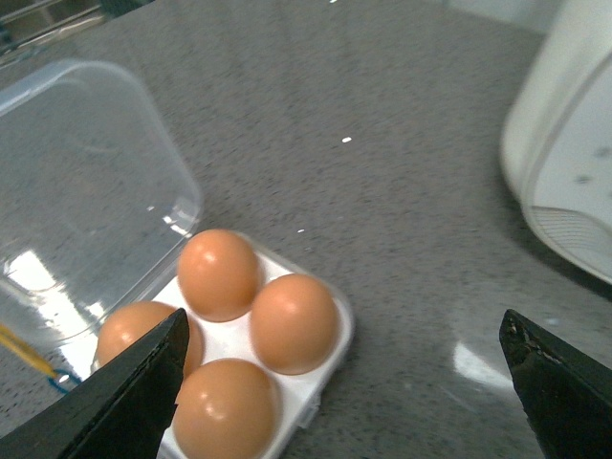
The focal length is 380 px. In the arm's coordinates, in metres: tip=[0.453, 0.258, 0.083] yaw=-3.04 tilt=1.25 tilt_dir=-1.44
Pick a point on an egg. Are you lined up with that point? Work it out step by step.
Egg: pixel (217, 273)
Spot straight below the gripper: (339, 430)
Error right in the image ≈ -0.053 m
Error up in the image ≈ 0.052 m
Image right, in the arm's axes = (cos(yaw), sin(yaw)) = (cos(-3.04), sin(-3.04)) = (-0.995, -0.101)
Image up, in the arm's axes = (-sin(yaw), cos(yaw)) = (0.101, -0.995)
Move = error right * image right + error up * image up = -0.053 * (-0.995, -0.101) + 0.052 * (0.101, -0.995) = (0.058, -0.046) m
Goal = tip + move = (0.453, 0.258) + (0.058, -0.046) = (0.511, 0.212) m
Length of the move = sqrt(0.058^2 + (-0.046)^2) = 0.074 m
Lined up (within 0.02 m)? 0.074 >= 0.02, so no
